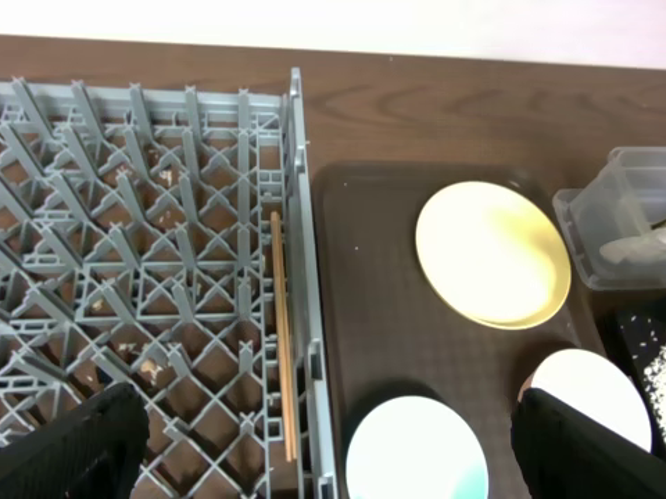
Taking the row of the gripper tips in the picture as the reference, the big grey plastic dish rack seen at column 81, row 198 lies above it.
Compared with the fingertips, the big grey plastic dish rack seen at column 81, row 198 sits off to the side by 23.6 centimeters to the left.
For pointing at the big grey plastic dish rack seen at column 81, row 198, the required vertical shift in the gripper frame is down.
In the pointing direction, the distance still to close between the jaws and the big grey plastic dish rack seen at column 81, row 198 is 33.2 centimeters.
